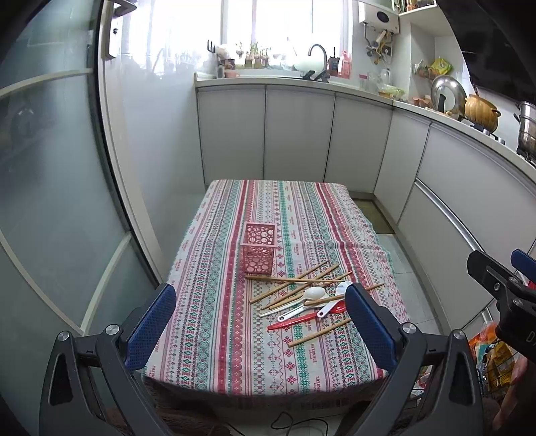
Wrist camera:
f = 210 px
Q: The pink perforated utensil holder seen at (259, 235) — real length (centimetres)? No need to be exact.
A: around 12 cm
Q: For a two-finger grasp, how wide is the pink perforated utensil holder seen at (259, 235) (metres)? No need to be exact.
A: 0.07 m wide.
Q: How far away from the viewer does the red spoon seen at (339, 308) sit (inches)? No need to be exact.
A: It's about 16 in away.
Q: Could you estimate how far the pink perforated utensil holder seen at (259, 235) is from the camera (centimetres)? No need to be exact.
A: 51 cm from the camera.
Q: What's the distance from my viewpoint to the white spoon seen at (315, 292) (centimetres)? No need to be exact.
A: Close to 44 cm.
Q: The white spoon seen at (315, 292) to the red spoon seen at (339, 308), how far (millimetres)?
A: About 68 mm, straight-line.
